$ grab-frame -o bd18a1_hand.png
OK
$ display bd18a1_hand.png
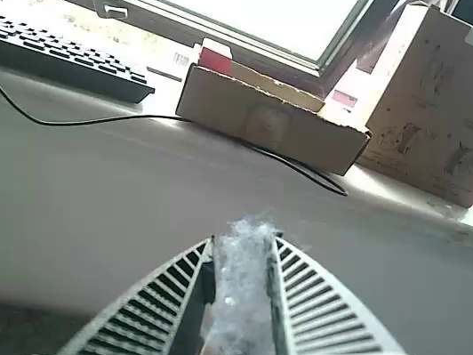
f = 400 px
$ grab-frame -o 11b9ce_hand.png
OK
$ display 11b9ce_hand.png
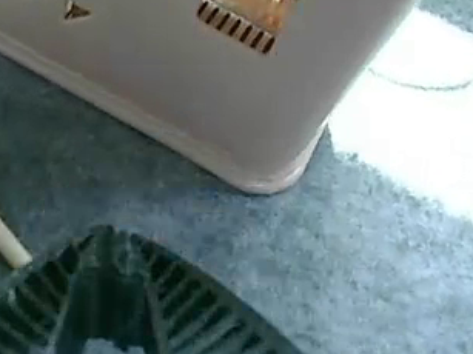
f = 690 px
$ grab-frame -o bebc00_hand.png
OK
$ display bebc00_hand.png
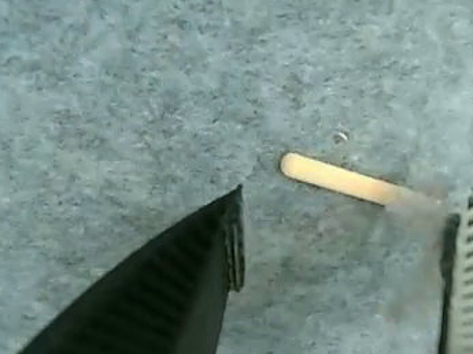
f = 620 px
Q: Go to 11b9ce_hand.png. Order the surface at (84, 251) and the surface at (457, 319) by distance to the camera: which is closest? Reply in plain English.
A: The surface at (84, 251) is the nearer one.
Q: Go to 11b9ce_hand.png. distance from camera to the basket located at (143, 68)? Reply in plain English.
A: Its depth is about 20.5 centimetres.
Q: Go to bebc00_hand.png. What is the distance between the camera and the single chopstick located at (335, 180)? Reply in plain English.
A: About 14.8 centimetres.
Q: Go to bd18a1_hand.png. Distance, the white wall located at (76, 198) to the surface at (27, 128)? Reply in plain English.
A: Roughly 8.2 centimetres.
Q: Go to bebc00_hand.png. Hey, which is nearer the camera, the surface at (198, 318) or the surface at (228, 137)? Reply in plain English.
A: The surface at (198, 318) is closer.
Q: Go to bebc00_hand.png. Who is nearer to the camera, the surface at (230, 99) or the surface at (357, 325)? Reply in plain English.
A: Should be the surface at (230, 99).
